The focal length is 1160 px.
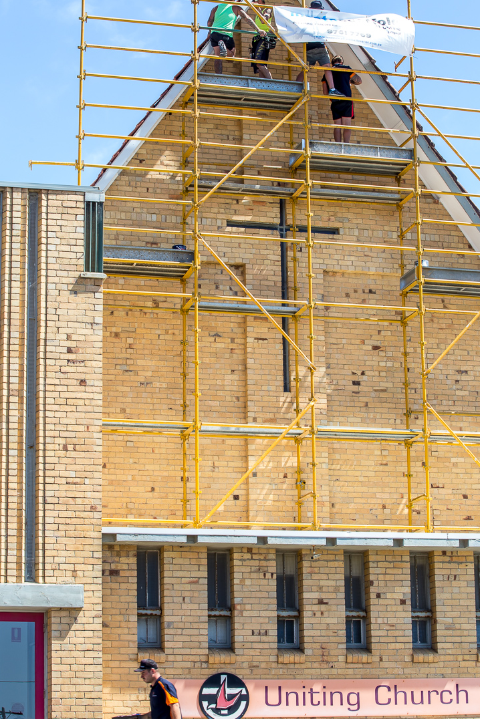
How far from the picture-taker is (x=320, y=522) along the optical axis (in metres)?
17.0

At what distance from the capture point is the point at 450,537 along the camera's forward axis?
1604 centimetres

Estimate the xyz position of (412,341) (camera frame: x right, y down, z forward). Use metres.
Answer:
(2.71, -0.28, 18.25)

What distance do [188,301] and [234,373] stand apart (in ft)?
4.23

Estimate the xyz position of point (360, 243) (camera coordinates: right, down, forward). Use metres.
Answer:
(1.87, -1.81, 18.08)

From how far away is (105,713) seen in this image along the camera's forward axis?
14653 millimetres

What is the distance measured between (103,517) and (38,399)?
108 inches

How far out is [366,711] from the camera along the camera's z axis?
1566 cm

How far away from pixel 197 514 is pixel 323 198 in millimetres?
5703

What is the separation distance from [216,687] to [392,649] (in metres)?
2.58

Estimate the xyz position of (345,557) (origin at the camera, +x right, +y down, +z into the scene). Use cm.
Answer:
(149, 281, 1650)

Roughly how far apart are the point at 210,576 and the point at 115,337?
3733 millimetres

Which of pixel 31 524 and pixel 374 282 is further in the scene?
pixel 374 282

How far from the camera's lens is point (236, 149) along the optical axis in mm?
18227

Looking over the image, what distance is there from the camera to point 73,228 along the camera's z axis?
14693mm

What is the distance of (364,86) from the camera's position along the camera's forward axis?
18.9 metres

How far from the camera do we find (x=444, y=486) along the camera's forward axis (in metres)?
17.8

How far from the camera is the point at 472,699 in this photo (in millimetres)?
16083

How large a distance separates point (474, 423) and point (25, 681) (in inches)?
324

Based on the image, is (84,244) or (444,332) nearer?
(84,244)
